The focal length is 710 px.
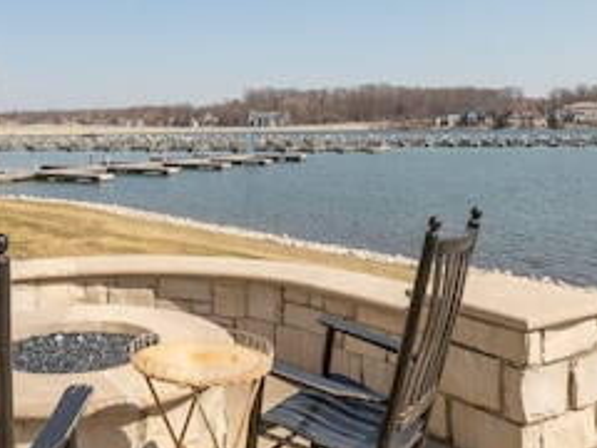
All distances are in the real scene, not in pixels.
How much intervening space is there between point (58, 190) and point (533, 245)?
2607cm

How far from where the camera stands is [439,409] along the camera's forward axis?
403 cm

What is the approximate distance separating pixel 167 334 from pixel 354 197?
33.5m

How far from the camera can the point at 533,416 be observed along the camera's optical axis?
3.62 meters

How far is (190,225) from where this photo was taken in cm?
2006

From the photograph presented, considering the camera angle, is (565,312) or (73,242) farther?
(73,242)

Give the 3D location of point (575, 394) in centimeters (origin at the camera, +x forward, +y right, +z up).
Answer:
(378, 133, -80)

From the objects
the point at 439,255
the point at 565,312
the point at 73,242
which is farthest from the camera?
the point at 73,242

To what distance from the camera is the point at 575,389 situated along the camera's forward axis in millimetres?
3779

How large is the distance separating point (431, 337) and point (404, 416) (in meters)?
0.31

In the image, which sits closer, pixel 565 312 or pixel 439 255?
pixel 439 255

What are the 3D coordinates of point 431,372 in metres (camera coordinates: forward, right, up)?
(2.89, 0.49, -0.54)

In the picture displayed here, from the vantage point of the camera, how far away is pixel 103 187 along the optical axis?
1647 inches

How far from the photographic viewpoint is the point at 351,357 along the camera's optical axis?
14.7ft

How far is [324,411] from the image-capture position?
3118 millimetres

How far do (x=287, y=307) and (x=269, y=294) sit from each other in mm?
185

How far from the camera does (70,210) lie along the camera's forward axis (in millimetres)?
17220

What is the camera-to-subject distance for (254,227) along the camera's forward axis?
26439 mm

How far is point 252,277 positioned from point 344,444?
239cm

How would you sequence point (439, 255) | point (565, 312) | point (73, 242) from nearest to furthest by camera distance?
point (439, 255) < point (565, 312) < point (73, 242)

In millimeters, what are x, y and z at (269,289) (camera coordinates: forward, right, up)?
(5041, -225, -428)

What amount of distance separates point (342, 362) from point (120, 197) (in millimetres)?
32839
